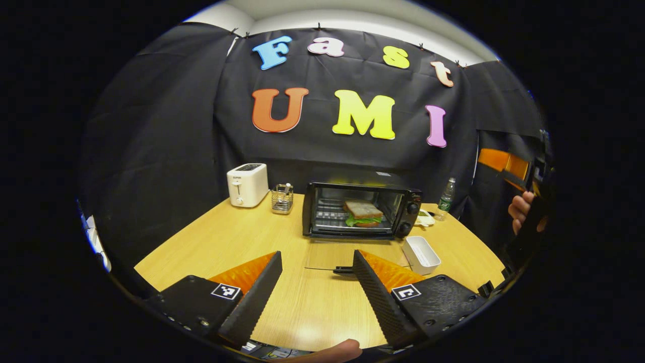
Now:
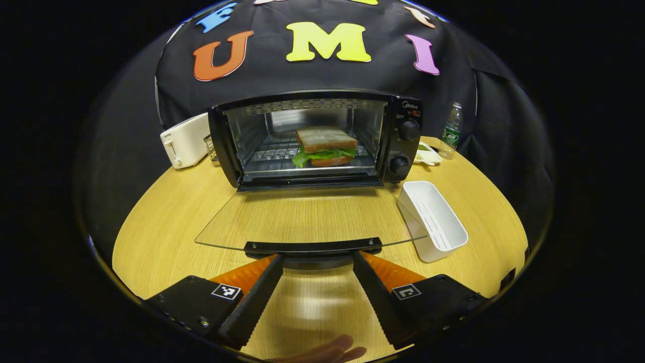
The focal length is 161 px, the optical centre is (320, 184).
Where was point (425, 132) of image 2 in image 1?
[426, 200]
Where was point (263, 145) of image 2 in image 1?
[319, 207]
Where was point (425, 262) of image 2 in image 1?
hidden
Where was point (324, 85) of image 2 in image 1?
[358, 160]
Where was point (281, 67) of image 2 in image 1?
[327, 137]
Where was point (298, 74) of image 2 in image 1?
[339, 146]
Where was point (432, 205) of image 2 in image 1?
[422, 250]
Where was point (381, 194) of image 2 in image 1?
[393, 244]
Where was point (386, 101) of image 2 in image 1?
[403, 193]
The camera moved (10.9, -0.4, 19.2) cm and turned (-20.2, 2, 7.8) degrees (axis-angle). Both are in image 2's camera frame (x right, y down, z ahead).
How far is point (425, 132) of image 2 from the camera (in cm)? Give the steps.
In image 1: (426, 200)
Lens distortion: too large to triangulate
Estimated depth ≈ 61.8 cm
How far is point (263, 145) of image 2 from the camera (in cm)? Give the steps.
In image 1: (319, 207)
Lens distortion: too large to triangulate
Estimated depth ≈ 35.5 cm
